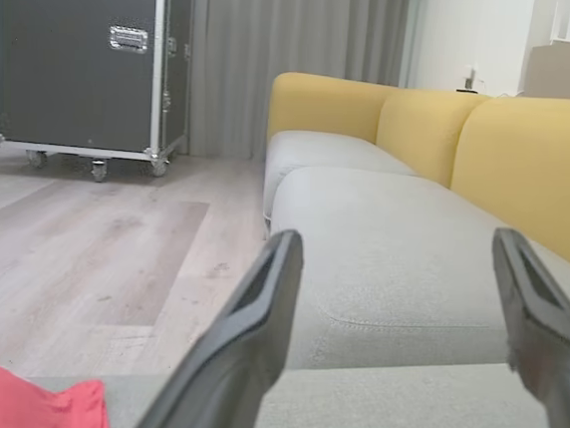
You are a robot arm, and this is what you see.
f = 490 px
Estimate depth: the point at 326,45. 3.51 m.
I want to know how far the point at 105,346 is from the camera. 1.16 m.
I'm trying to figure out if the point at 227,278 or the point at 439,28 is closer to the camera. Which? The point at 227,278.
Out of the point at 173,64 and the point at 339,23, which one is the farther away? The point at 339,23.
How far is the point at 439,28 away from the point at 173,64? 1.51 m.
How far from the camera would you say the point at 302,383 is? 0.42 m.
